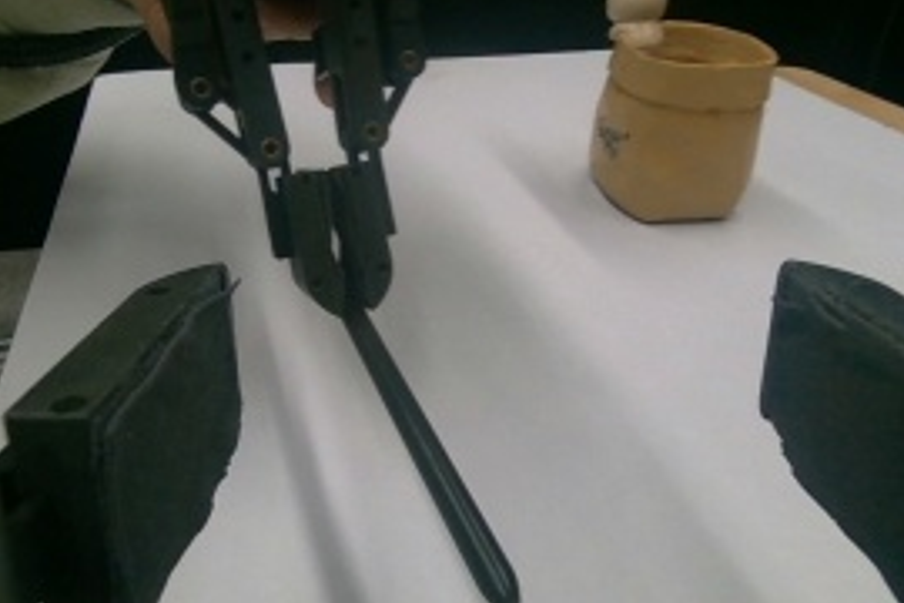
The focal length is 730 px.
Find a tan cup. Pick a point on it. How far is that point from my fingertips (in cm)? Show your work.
Where the fingertips would meet: pixel (495, 300), depth ≈ 11.2 cm
Tan cup: pixel (688, 85), depth ≈ 30.6 cm
Ahead = object depth - fingertip depth = 30.6 - 11.2 = 19.4 cm
Right of the fingertips ≈ 9.7 cm
Down from the fingertips ≈ -7.9 cm
Total distance = √(ahead² + right² + down²) = √(19.4² + 9.7² + (-7.9)²) = 23.1 cm
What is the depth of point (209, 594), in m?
0.173
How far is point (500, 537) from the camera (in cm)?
18.9
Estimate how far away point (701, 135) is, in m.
0.316
